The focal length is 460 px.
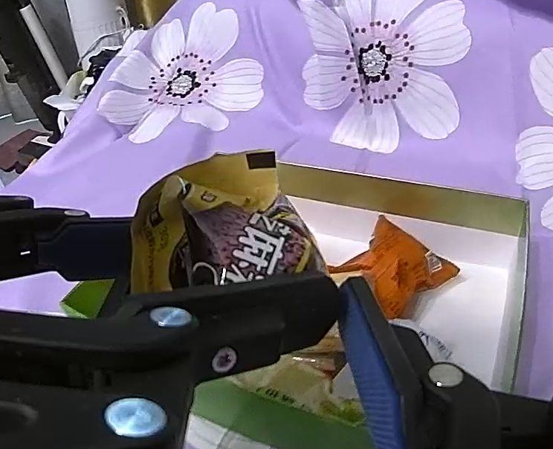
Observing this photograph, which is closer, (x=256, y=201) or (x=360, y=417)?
(x=256, y=201)

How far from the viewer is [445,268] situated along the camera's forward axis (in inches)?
12.51

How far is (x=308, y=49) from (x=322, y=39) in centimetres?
4.0

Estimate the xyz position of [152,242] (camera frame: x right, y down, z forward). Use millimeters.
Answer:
(-32, 5, 116)

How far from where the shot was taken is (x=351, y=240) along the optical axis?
1.273ft

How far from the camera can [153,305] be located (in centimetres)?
7.6

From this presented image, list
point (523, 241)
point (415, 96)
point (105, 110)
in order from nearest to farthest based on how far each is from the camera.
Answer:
point (523, 241) → point (415, 96) → point (105, 110)

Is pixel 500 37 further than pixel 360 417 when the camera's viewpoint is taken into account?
Yes

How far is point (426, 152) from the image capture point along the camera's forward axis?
50.5 cm

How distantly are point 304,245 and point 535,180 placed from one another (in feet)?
1.353

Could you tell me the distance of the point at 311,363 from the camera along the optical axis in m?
0.245

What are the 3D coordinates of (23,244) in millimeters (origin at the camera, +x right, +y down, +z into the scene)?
(-70, 7, 114)

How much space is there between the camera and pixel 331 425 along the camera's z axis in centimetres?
19.6

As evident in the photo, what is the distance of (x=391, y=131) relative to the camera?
53.2cm

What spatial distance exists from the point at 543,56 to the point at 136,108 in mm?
532

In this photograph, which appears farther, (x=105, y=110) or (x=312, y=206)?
(x=105, y=110)

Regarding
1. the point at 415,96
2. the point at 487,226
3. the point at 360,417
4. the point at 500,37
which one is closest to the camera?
the point at 360,417

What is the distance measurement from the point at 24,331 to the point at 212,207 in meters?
0.061

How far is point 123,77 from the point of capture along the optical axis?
617mm

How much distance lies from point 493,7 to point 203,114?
39.8 cm

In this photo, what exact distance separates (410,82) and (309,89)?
0.137 meters

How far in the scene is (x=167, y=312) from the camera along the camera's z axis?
7.4 cm

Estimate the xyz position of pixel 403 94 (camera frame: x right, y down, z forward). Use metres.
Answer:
(0.150, -0.149, 0.504)
